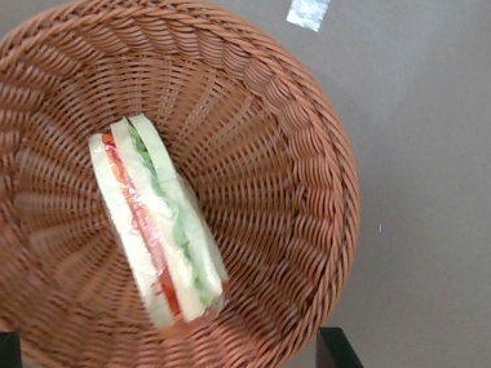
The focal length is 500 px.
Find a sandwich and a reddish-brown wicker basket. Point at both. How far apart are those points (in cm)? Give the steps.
Sandwich: at (158, 224), depth: about 30.1 cm
Reddish-brown wicker basket: at (18, 94), depth: about 35.8 cm
Gap across the image: about 13.5 cm
Depth gap = 35.8 - 30.1 = 5.7 cm
Distance = sqrt(gap across the image^2 + depth gap^2) = sqrt(13.5^2 + 5.7^2) = 14.7 cm
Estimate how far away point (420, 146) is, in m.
0.372
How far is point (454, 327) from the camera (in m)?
0.396
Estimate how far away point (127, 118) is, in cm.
37.4
